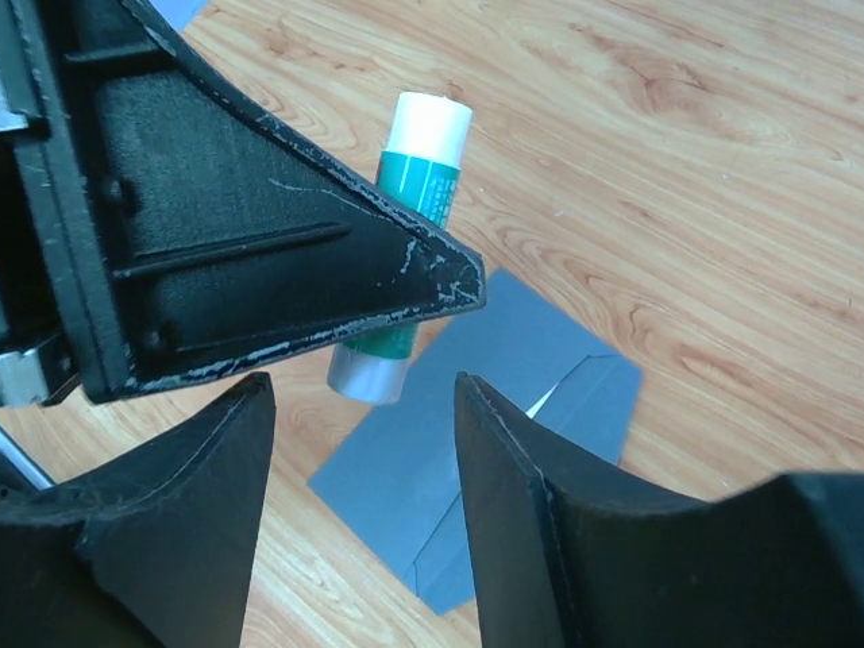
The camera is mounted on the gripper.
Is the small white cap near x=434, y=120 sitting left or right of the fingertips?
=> right
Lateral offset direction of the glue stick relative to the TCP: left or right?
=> right
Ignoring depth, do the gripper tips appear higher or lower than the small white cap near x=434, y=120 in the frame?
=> lower
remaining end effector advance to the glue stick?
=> around 2.8 centimetres
